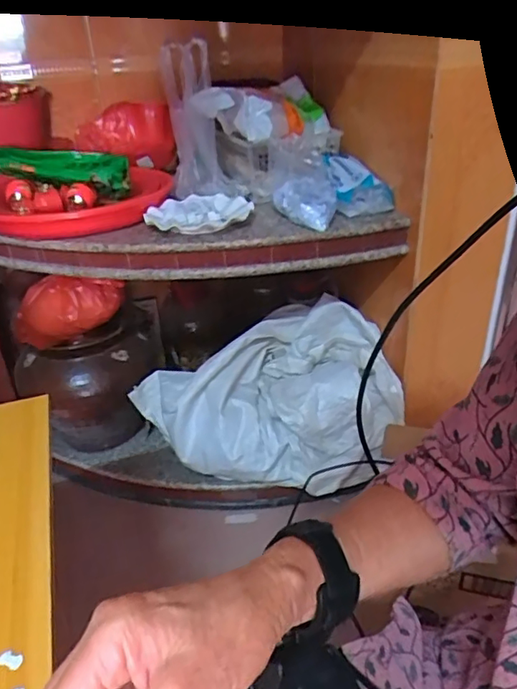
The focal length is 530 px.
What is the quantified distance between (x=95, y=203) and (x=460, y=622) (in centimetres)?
88.4

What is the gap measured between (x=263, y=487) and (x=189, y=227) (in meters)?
0.572

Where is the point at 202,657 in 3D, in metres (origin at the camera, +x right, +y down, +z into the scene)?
(-0.024, 0.135, 0.230)

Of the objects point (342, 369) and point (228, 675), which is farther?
point (342, 369)

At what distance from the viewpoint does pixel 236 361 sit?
3.526ft

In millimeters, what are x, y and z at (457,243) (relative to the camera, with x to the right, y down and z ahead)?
(333, -168, 892)

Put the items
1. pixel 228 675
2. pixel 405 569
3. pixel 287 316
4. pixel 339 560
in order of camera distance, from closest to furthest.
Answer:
pixel 228 675
pixel 339 560
pixel 405 569
pixel 287 316

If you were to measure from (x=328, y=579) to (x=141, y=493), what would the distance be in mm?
942

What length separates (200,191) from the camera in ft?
3.323

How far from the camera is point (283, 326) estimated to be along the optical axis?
3.656ft

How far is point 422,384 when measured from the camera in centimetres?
101.7

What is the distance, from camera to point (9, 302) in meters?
1.241

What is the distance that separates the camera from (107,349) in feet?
3.684

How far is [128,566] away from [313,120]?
102.0 cm

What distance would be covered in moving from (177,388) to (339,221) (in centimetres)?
46.9

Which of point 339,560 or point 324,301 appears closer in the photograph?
point 339,560

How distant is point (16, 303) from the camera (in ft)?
4.102

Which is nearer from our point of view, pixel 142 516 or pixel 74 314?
pixel 74 314

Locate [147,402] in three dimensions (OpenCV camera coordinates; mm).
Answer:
(-240, 126, 1148)

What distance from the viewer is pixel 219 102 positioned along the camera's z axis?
3.049 ft

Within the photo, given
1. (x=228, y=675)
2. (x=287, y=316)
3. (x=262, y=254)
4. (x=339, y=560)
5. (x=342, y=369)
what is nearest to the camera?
(x=228, y=675)

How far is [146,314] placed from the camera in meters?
1.467

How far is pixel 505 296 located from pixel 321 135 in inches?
17.97
